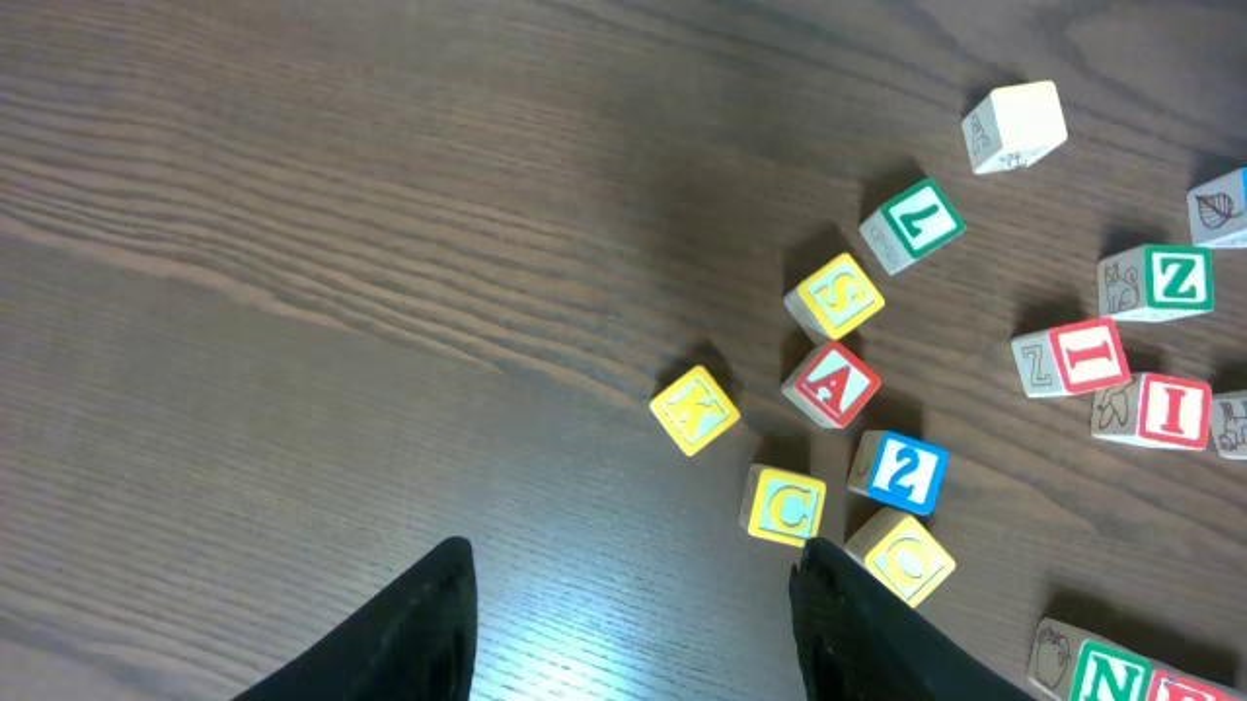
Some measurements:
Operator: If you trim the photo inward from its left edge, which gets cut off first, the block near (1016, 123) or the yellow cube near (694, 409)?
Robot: the yellow cube
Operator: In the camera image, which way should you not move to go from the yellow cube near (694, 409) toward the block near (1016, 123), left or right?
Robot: left
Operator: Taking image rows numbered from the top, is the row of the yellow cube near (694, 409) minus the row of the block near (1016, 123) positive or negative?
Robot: positive
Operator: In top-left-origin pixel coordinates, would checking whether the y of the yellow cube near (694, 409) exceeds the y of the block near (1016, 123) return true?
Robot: yes
